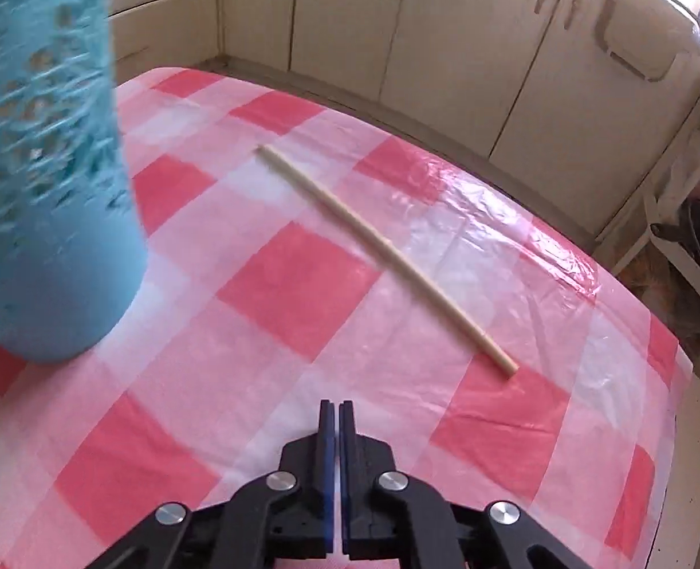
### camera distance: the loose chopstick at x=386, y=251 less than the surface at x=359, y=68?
yes

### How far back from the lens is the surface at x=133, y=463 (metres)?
Somewhere near 0.105 m.

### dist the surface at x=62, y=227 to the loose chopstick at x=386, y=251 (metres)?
Somewhere around 0.147 m.

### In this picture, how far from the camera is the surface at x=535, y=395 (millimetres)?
The depth is 146 mm.

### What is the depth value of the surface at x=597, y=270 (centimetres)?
Looks like 20.0 cm.

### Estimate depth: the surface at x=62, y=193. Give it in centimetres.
About 7.9 cm from the camera.

